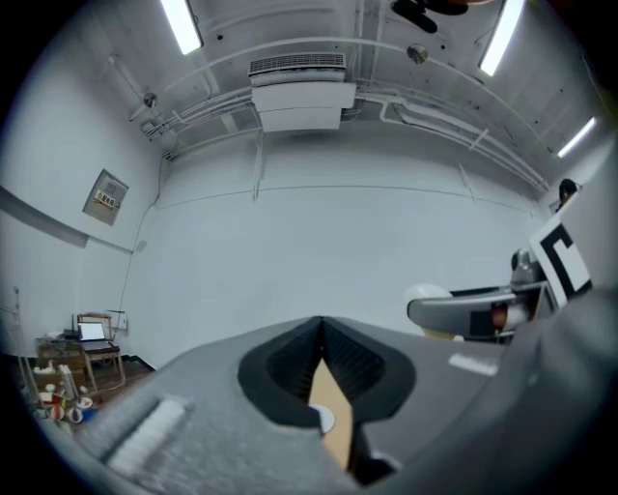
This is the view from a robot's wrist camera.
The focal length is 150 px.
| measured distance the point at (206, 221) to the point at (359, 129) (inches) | 82.1 |
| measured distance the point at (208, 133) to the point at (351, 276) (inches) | 93.1 |
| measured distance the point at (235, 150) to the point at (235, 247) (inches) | 49.3 |
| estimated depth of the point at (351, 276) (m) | 1.036 |
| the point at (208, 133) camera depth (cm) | 136.4 |
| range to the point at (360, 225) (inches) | 45.3 |
